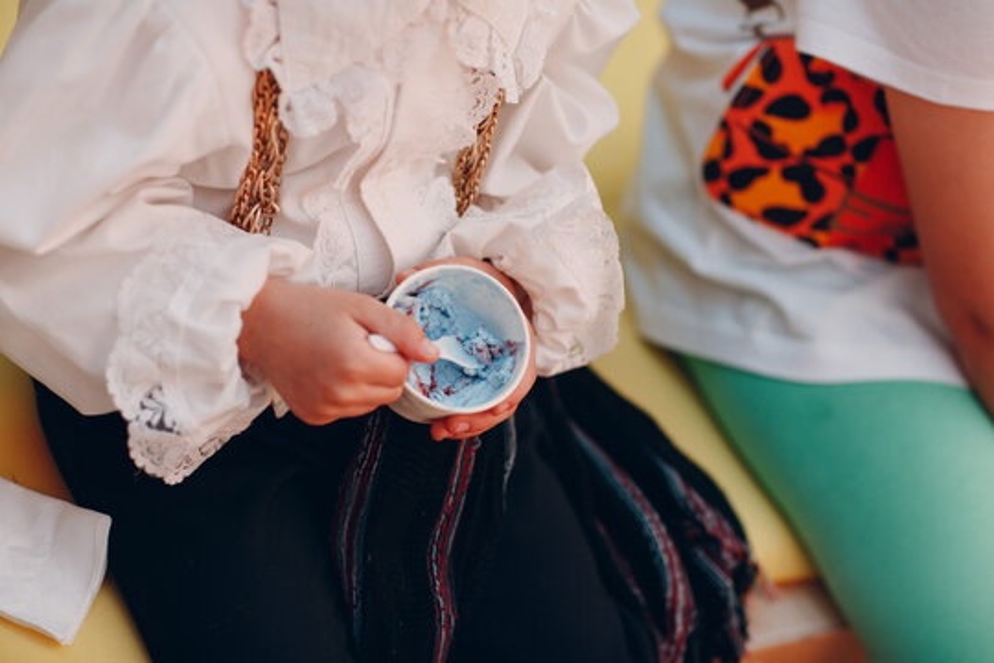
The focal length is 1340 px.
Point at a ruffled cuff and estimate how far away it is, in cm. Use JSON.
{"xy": [192, 345], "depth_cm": 60.6}
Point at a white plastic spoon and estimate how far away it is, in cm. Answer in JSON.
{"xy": [442, 347], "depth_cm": 65.5}
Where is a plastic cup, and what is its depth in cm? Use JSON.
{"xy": [488, 312], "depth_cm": 67.1}
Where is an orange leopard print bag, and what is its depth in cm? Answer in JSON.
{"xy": [810, 155], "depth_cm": 84.3}
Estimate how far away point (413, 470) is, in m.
0.72
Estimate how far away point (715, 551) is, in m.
0.86
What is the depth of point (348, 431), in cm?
74.1
